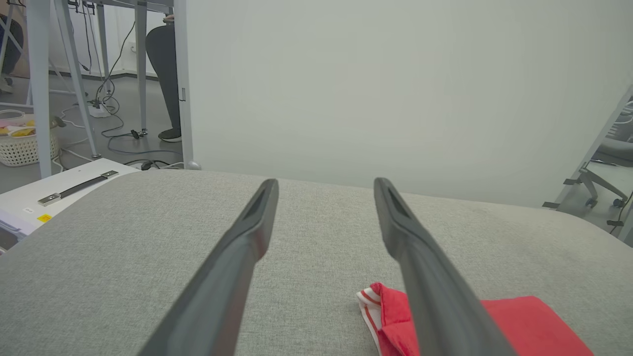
(1) 50 centimetres — is the garment @ (524, 321) closer than that to the camera? Return JSON.
Solution: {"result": true}
